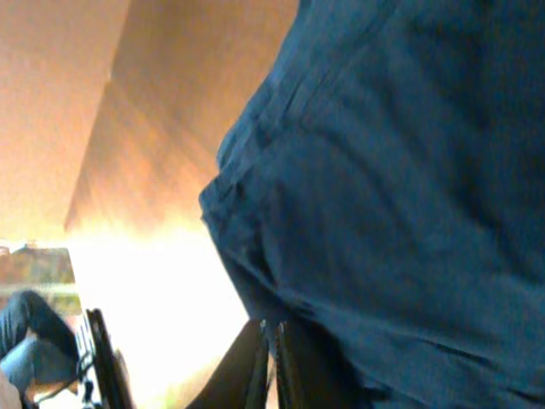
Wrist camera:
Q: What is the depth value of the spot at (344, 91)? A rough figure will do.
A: The picture puts the spot at (344, 91) at a depth of 266 millimeters.
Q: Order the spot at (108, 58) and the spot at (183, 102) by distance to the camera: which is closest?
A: When the spot at (108, 58) and the spot at (183, 102) are compared by distance to the camera, the closer is the spot at (183, 102).
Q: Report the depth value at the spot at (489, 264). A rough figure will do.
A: The camera's distance to the spot at (489, 264) comes out to 181 millimeters.
